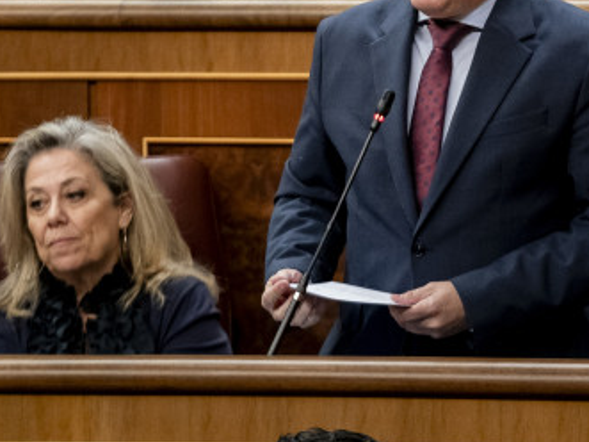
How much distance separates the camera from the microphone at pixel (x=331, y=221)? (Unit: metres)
4.084 m
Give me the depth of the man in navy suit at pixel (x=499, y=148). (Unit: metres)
4.337 m
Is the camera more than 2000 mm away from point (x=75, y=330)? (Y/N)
Y
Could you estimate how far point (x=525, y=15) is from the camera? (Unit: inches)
173.3 in
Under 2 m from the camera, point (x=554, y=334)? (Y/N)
N
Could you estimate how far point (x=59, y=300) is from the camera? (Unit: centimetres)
470.0 cm
